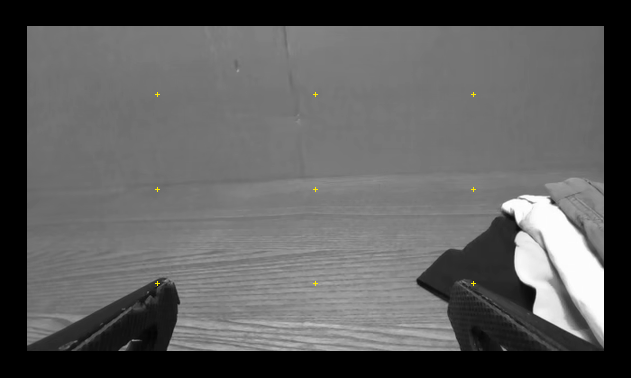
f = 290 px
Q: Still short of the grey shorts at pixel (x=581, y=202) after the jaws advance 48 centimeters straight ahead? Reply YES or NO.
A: NO
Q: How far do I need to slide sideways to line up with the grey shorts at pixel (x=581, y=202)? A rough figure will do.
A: right: 30 centimeters
